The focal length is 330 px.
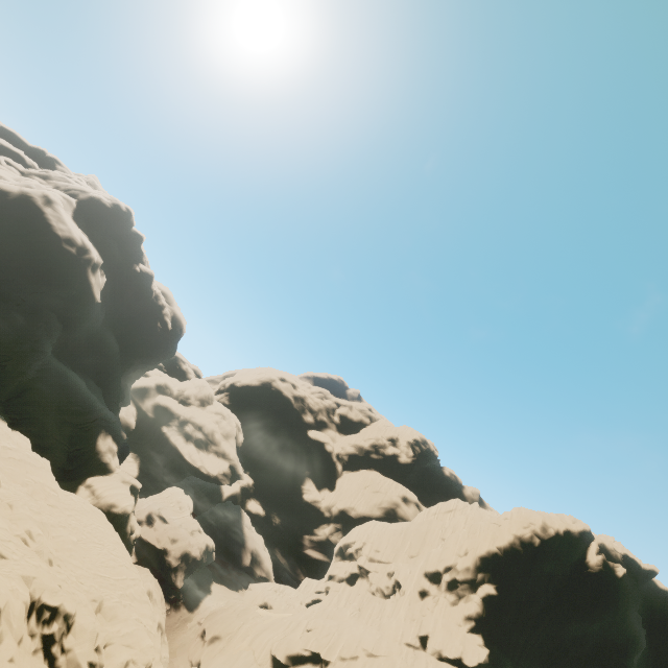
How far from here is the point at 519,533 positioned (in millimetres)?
42188

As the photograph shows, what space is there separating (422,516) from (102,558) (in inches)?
2346

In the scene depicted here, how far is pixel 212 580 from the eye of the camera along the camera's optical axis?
196 feet

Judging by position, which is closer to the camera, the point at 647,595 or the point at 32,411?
the point at 32,411

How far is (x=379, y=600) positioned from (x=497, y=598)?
17.8 metres

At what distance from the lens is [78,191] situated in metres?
46.4

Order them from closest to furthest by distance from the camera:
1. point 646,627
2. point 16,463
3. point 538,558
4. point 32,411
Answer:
point 16,463 < point 32,411 < point 538,558 < point 646,627

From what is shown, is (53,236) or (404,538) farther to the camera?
(404,538)

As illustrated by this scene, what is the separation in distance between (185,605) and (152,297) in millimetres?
49596

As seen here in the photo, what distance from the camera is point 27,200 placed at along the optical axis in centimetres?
3606

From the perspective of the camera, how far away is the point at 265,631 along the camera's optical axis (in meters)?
43.1

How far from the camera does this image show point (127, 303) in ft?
189

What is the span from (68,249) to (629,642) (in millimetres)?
78440

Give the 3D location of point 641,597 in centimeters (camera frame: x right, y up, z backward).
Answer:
(3816, -3272, -4147)

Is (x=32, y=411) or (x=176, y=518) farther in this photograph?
(x=176, y=518)

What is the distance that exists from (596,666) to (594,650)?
186 centimetres

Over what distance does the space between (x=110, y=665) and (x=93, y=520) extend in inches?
511

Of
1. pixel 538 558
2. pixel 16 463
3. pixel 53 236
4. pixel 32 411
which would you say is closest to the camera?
pixel 16 463

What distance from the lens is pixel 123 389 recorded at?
57812 millimetres

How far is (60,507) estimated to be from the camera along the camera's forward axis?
86.3ft

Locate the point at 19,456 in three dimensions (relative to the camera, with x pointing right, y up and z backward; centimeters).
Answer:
(-2354, -917, -2498)

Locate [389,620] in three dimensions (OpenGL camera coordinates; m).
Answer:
(7.04, -36.11, -42.09)

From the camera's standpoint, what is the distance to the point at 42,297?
123 ft
